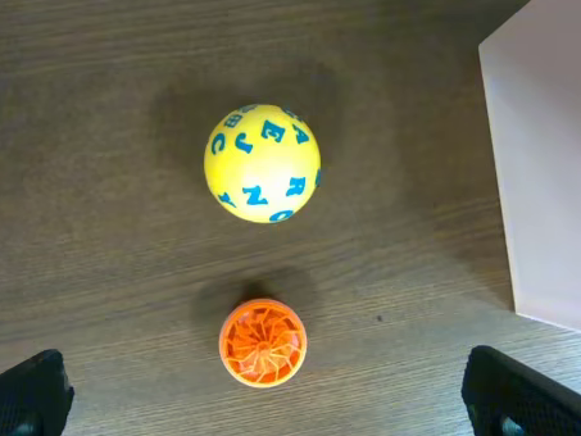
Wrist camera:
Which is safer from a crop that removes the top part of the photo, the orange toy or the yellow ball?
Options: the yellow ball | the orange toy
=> the orange toy
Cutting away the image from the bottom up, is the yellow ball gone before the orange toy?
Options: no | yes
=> no
